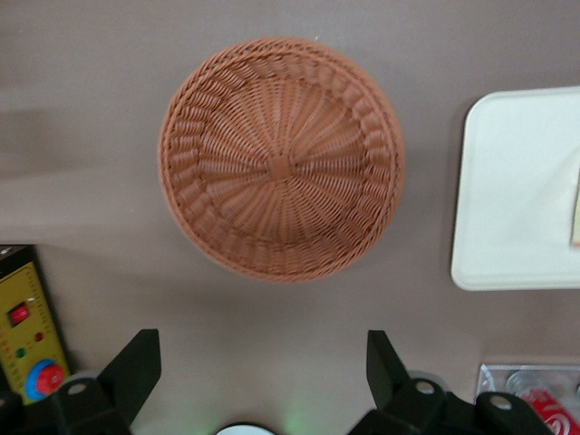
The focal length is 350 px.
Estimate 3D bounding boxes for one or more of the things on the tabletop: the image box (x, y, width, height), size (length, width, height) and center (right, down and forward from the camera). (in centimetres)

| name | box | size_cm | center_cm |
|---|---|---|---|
| brown wicker basket | [160, 38, 244, 244] | [28.0, 27.7, 5.9] | [-1.0, -6.1, 44.1] |

